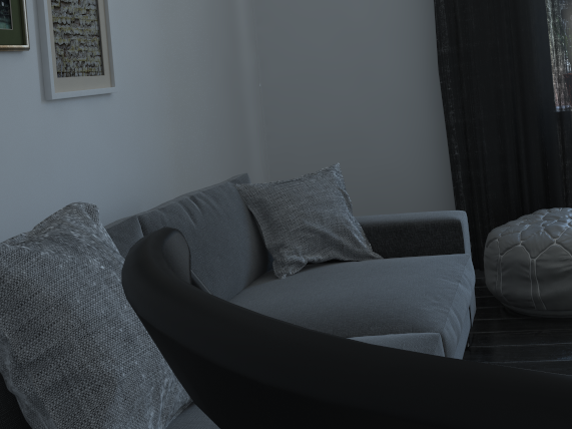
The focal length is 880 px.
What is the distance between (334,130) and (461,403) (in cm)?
451

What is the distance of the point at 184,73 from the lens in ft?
12.4

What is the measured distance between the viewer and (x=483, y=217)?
4342mm

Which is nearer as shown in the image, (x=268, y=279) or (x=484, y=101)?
(x=268, y=279)

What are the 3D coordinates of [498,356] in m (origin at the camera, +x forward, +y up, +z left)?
(3.26, -0.51, -0.77)

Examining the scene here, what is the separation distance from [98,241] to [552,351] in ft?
6.29

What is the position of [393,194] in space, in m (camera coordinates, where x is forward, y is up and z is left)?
(4.65, 0.10, -0.56)

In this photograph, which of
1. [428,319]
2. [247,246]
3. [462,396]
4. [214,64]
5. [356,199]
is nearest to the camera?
[462,396]

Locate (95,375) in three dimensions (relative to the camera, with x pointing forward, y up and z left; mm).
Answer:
(1697, -279, 337)

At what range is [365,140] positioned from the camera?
4.64 metres

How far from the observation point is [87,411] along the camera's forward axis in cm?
168

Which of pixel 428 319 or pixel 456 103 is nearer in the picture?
pixel 428 319

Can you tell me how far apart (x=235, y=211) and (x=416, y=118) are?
1.70 metres

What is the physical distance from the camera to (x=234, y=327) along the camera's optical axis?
0.88 ft

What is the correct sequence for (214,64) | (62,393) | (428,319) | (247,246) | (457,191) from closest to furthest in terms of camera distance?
(62,393)
(428,319)
(247,246)
(214,64)
(457,191)

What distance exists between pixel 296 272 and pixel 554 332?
3.45 feet

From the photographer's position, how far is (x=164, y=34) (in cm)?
361

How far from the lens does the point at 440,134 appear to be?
4.53 metres

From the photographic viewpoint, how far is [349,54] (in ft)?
15.0

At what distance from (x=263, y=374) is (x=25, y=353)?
1518mm

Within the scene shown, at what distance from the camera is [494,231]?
3.82 m

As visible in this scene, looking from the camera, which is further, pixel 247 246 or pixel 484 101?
pixel 484 101

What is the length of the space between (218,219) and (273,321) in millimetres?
2751
